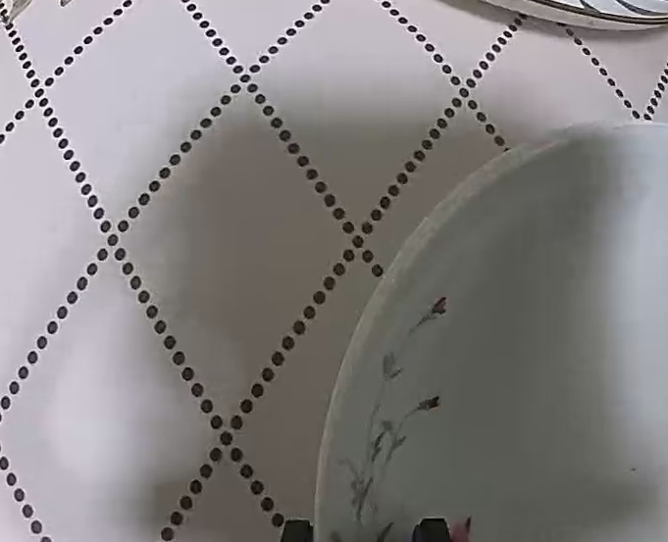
Input: Camera distance of the spot at pixel (178, 36)? Answer in inches. Use a full sentence.
Output: The distance between the lens and the spot at pixel (178, 36) is 7 inches.
Input: What's the depth to the spot at pixel (205, 185)? Answer in inches. Use a full sentence.
Output: In camera coordinates, the spot at pixel (205, 185) has a depth of 6 inches.
Input: the depth at the spot at pixel (12, 307)? Answer in inches. Use a full sentence.
Output: The distance from the camera to the spot at pixel (12, 307) is 6 inches.
Input: How far are the spot at pixel (29, 184) and the spot at pixel (387, 179) from each other? Answer in inches. Reply in plain English.
Output: Straight-line distance, the spot at pixel (29, 184) to the spot at pixel (387, 179): 4 inches.
